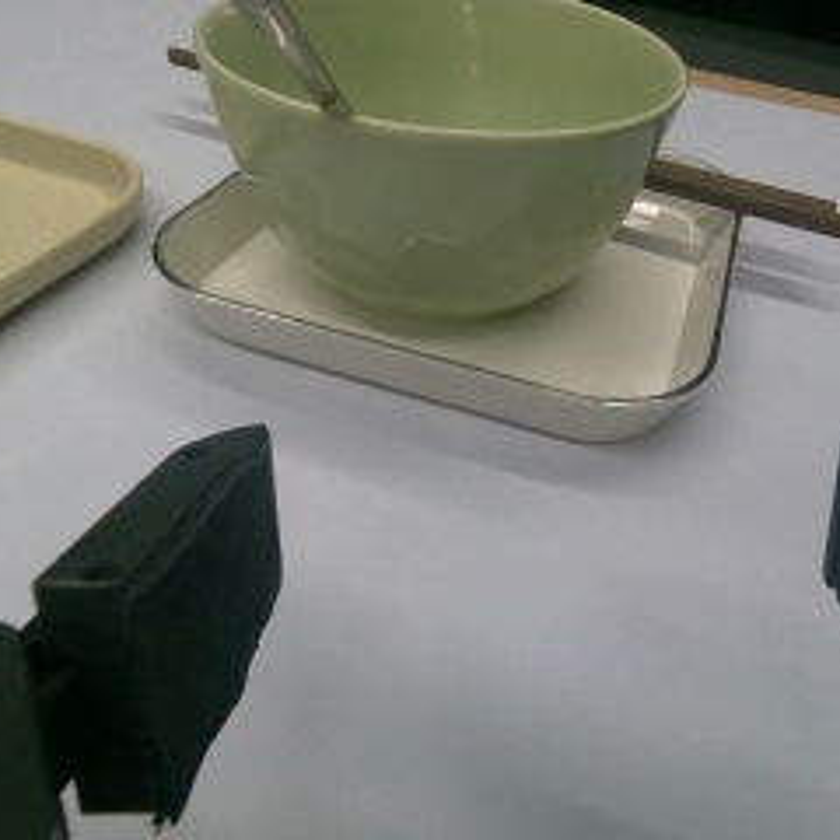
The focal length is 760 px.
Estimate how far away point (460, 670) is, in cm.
14.1
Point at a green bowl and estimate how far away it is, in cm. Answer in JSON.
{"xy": [449, 197], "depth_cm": 15.9}
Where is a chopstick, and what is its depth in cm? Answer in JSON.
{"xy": [754, 201], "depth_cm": 24.2}
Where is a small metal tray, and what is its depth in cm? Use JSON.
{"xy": [579, 365], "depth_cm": 20.7}
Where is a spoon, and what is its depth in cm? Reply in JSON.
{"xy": [323, 92], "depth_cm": 14.5}
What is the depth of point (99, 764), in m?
0.063
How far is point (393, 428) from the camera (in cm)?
18.6
